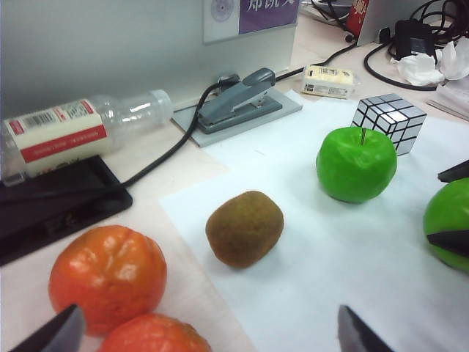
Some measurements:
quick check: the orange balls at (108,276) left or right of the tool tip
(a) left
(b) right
(a)
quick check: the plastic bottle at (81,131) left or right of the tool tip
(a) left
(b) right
(a)
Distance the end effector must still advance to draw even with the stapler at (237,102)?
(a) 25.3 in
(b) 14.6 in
(b)
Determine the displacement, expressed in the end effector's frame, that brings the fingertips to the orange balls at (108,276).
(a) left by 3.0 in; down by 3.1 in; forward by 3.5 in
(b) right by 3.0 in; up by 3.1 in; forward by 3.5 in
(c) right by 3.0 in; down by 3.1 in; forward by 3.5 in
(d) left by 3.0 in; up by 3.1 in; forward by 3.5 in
(a)
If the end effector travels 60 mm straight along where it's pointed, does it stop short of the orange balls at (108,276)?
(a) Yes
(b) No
(a)
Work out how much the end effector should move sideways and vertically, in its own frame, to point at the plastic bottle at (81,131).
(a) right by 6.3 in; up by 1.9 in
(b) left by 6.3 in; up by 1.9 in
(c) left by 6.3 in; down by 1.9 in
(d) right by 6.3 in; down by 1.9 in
(c)
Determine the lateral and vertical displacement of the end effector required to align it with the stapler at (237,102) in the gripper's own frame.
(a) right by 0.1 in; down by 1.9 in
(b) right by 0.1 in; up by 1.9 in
(a)
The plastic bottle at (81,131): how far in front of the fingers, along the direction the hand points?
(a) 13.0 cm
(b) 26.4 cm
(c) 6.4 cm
(b)
